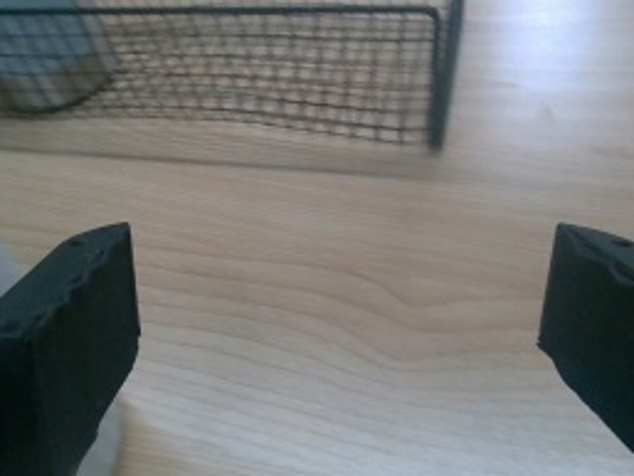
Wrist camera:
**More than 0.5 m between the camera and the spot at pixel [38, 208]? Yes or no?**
no

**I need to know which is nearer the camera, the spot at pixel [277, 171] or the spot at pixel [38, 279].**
spot at pixel [38, 279]

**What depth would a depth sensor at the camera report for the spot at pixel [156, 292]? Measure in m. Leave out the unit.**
0.242

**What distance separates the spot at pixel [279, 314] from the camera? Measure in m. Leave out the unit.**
0.226

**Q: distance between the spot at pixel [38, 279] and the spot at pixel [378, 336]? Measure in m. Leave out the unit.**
0.159

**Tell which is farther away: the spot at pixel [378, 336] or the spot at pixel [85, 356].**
spot at pixel [378, 336]

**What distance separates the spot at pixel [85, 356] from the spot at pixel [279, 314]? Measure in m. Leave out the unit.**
0.155

